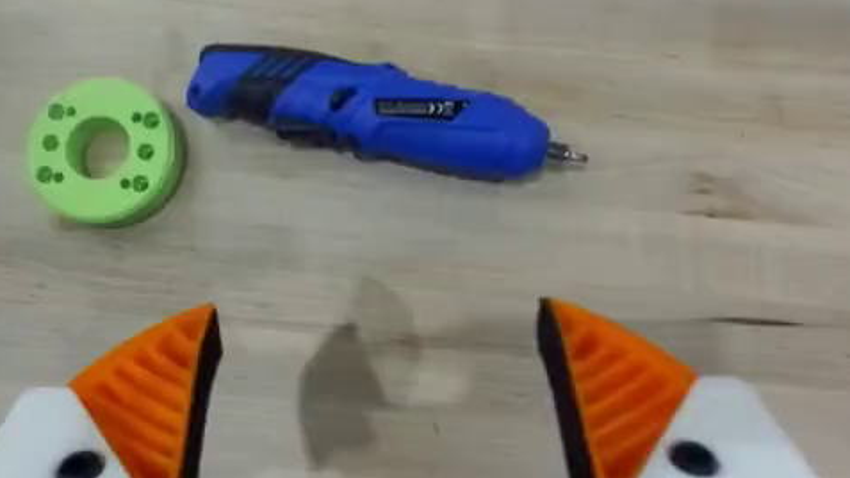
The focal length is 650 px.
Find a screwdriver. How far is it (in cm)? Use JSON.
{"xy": [366, 111], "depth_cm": 35.0}
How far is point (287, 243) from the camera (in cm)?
38.5
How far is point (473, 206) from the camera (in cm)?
38.2
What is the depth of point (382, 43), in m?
0.398
